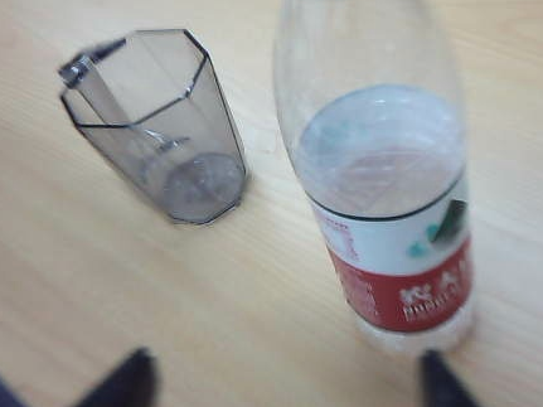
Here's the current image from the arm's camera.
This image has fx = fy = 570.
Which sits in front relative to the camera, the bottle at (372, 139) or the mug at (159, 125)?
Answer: The bottle
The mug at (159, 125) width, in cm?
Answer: 7.3 cm
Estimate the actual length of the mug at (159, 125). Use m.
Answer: 0.118 m
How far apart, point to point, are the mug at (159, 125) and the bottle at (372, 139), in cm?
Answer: 15.8 cm
